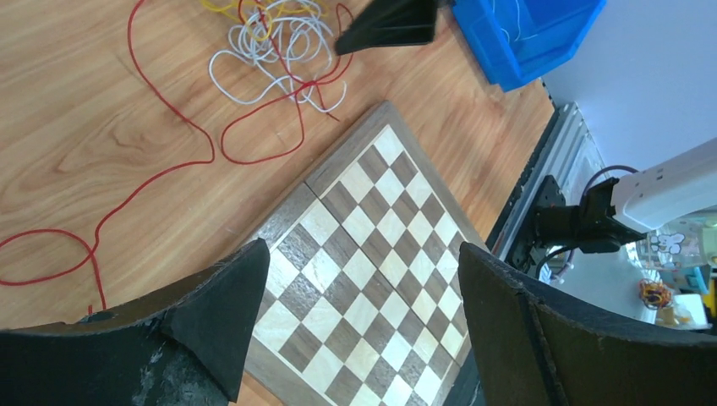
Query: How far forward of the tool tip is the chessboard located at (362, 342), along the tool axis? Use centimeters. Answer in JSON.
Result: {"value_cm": 3.7}
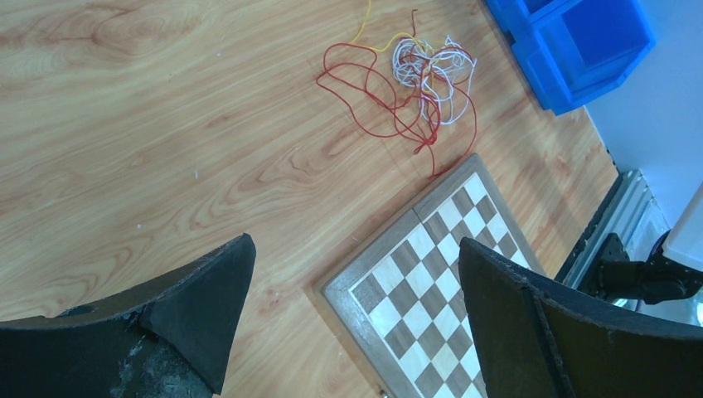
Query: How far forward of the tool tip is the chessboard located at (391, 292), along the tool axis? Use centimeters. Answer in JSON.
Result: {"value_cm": 8.5}
